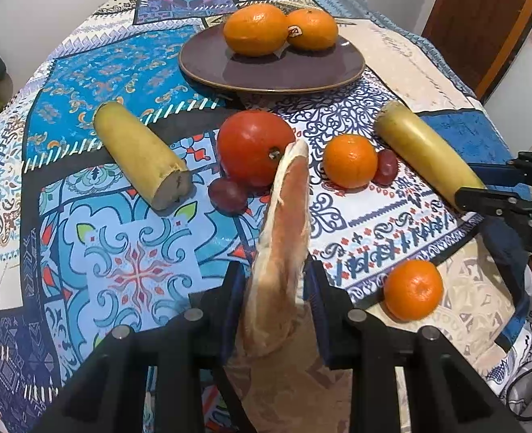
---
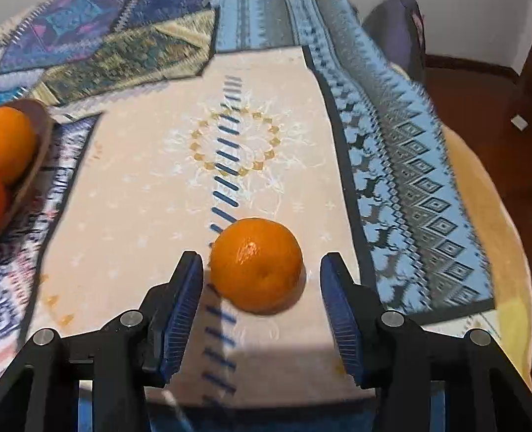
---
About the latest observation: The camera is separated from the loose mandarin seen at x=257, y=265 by 11.5 cm.
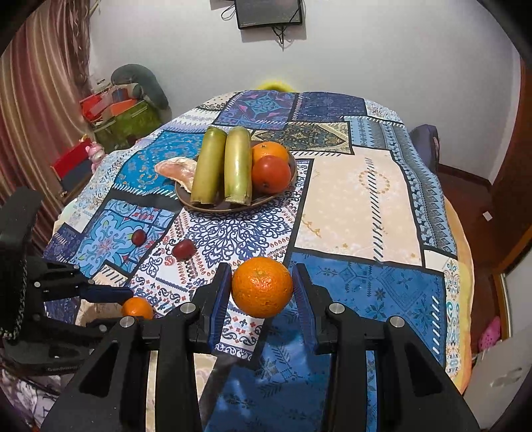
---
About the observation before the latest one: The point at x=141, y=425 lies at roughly 4.8 cm from the camera.
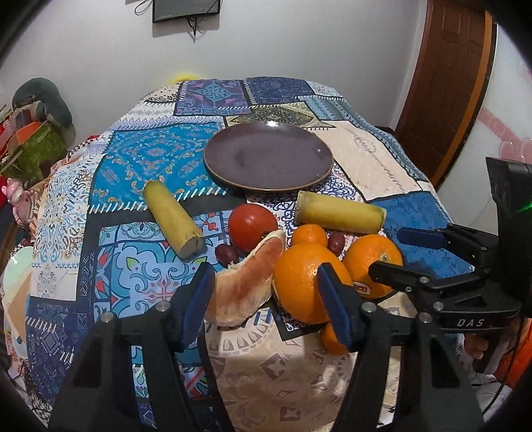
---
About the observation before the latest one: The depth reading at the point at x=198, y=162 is 26.7 cm.
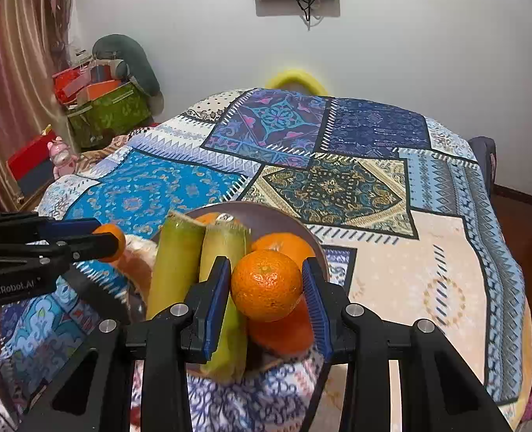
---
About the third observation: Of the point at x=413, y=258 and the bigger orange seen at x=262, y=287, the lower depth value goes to the bigger orange seen at x=262, y=287.
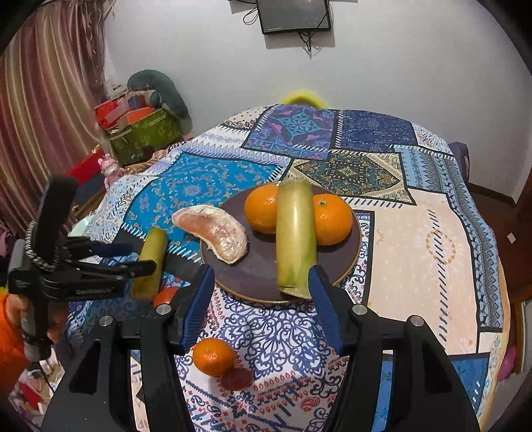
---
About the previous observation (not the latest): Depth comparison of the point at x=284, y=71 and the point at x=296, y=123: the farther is the point at x=284, y=71.
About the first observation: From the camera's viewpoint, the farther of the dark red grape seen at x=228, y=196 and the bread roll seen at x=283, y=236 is the dark red grape.
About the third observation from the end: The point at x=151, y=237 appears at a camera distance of 20.3 cm.
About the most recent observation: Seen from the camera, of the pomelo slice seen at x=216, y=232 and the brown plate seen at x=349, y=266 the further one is the pomelo slice.
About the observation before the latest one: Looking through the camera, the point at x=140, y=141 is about 43.6 cm away.
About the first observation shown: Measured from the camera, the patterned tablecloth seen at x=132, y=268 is 12.9 cm away.
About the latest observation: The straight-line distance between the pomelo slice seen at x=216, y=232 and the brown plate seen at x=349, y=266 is 15.7 cm.
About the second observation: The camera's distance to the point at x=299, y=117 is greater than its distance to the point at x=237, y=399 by 8.1 cm.
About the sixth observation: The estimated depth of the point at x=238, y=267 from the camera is 22.9 cm.
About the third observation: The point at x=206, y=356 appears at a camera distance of 14.9 cm.
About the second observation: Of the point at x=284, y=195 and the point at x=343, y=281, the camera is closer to the point at x=343, y=281.
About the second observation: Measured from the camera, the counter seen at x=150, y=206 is 15.7 cm away.
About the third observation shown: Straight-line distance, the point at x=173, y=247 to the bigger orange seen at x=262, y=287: 17.8 cm.
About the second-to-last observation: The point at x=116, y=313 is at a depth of 20.0 cm.
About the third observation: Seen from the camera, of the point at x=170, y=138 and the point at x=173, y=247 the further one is the point at x=170, y=138.
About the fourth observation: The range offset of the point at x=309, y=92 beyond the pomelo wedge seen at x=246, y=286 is 41.1 cm.
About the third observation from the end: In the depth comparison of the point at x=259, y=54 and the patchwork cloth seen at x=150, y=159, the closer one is the patchwork cloth seen at x=150, y=159.
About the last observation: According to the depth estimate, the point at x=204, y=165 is 42.4 cm from the camera.
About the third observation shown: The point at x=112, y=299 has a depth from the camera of 15.6 cm.
